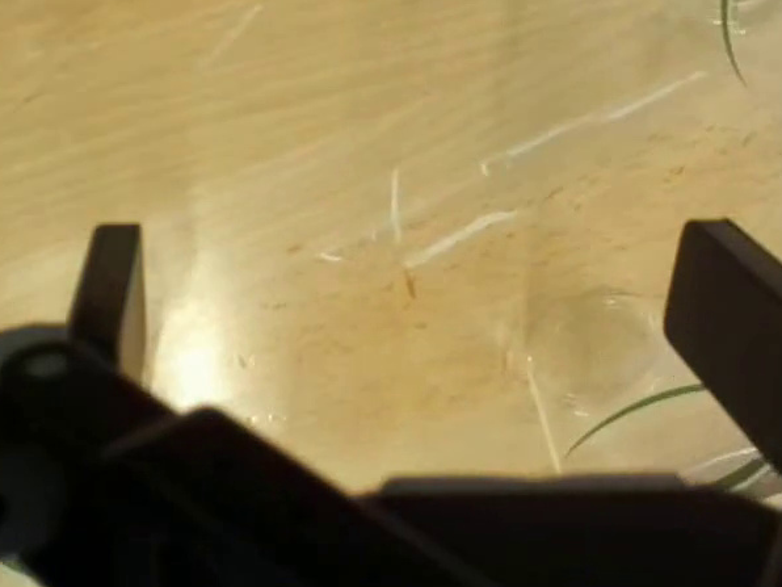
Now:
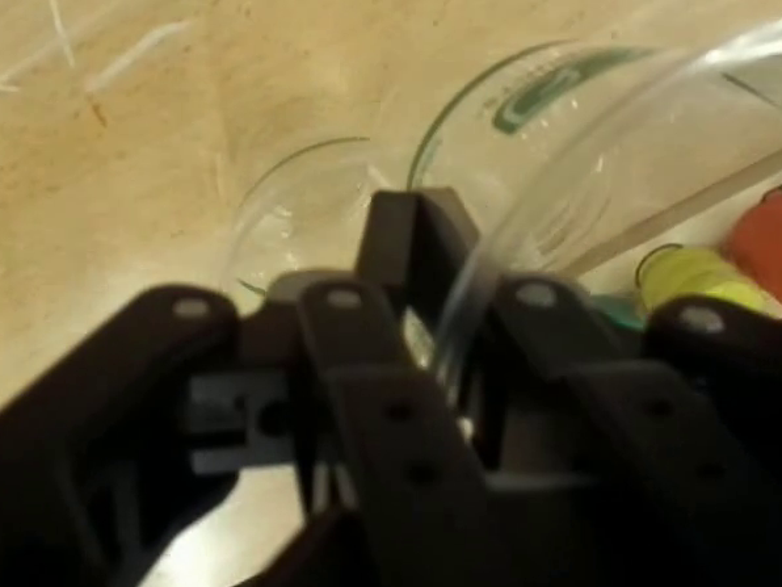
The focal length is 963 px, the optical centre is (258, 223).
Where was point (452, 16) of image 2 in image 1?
[772, 224]
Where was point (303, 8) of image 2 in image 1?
[632, 207]
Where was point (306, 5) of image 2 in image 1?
[635, 205]
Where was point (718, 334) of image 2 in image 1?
on the gripper
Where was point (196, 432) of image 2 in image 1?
on the gripper
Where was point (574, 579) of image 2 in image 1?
on the gripper
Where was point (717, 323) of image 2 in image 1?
on the gripper
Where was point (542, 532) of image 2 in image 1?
on the gripper
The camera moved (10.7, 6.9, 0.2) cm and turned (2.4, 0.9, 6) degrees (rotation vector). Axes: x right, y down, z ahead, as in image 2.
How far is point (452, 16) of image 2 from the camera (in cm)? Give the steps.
In image 1: (772, 224)
Lens distortion: small
Without the rotation = (772, 224) rotated by (-2.4, -0.9, -6) degrees = (752, 212)
Shift in x = 752 - 452 = 300 px
Pixels from centre = 752 - 258 = 494 px
Depth = (focal length × move right - pixels from centre × move ahead) / shift = (963 × 10.7 - 494 × 0.2) / 300 = (10304.1 - 98.8) / 300 = 10205.3 / 300 = 34.0 cm
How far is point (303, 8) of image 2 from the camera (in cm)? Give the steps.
In image 1: (632, 207)
Lens distortion: small
Without the rotation = (632, 207) rotated by (-2.4, -0.9, -6) degrees = (613, 209)
Shift in x = 613 - 303 = 310 px
Pixels from centre = 613 - 258 = 355 px
Depth = (focal length × move right - pixels from centre × move ahead) / shift = (963 × 10.7 - 355 × 0.2) / 310 = (10304.1 - 71) / 310 = 10233.1 / 310 = 33.0 cm
